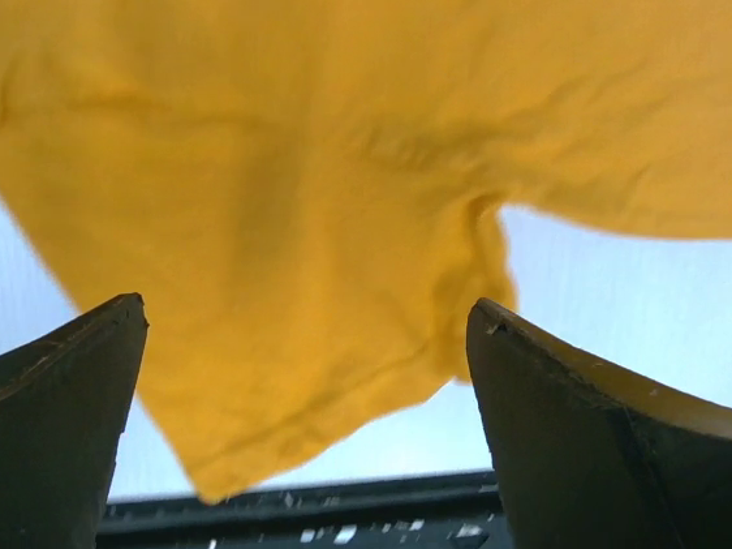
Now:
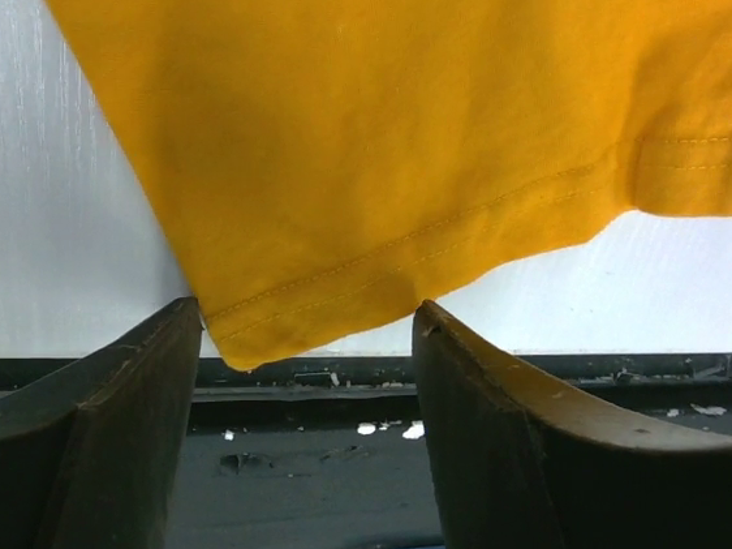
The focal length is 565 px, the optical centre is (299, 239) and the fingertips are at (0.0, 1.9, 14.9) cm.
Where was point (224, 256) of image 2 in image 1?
[194, 432]
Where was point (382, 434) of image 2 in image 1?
[318, 542]
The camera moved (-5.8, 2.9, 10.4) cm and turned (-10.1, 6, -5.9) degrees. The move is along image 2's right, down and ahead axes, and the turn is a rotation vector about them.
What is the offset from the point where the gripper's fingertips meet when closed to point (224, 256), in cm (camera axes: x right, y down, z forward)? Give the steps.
In image 1: (194, 432)
Lens distortion: small
With the camera's turn undone = (194, 432) rotated by (10.1, -6, 5.9) degrees = (123, 315)
Shift in x = 123 - 224 = -101 px
Pixels from centre = 123 - 299 = -176 px
Depth = (focal length * move right - pixels from centre * move ahead) / shift = (565 * (-5.8) - (-176) * 10.4) / (-101) = (-3277 - (-1830.4)) / (-101) = -1446.6 / (-101) = 14.3 cm
Right of the camera = (x - centre x) * depth / focal length = (224 - 299) * 14.3 / 565 = -1.9 cm
Down from the camera = (y - centre y) * depth / focal length = (256 - 239) * 14.3 / 565 = 0.4 cm
From the fingertips = (right, down, depth) - fingertips = (-1.9, 0.4, 14.3) - (0.0, 1.9, 14.9) = (-1.9, -1.5, -0.6) cm
Would closing now pinch that exact spot? maybe
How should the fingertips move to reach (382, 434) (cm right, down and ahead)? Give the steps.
In image 1: (318, 542)
Lens distortion: small
With the camera's turn undone = (318, 542) rotated by (10.1, -6, 5.9) degrees = (235, 422)
Shift in x = 235 - 382 = -147 px
Pixels from centre = 235 - 299 = -64 px
Depth = (focal length * move right - pixels from centre * move ahead) / shift = (565 * (-5.8) - (-64) * 10.4) / (-147) = (-3277 - (-665.6)) / (-147) = -2611.4 / (-147) = 17.8 cm
Right of the camera = (x - centre x) * depth / focal length = (382 - 299) * 17.8 / 565 = 2.6 cm
Down from the camera = (y - centre y) * depth / focal length = (434 - 239) * 17.8 / 565 = 6.1 cm
From the fingertips = (right, down, depth) - fingertips = (2.6, 6.1, 17.8) - (0.0, 1.9, 14.9) = (2.6, 4.2, 2.9) cm
Would closing now pinch that exact spot? no
